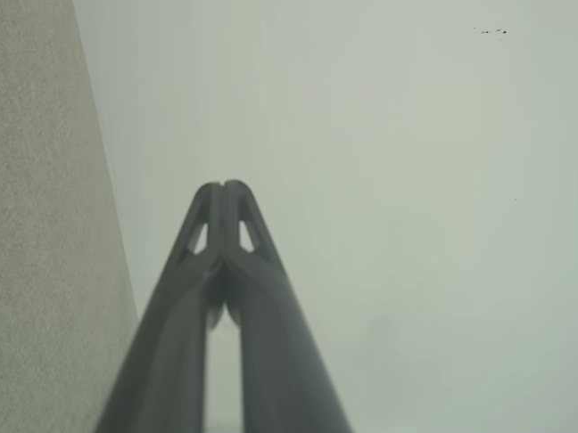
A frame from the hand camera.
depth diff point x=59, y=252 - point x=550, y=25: -31 centimetres
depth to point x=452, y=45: 62 centimetres
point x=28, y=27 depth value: 25 centimetres
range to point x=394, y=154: 73 centimetres
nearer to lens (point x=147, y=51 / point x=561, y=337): point x=147, y=51
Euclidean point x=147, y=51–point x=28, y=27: 34 centimetres
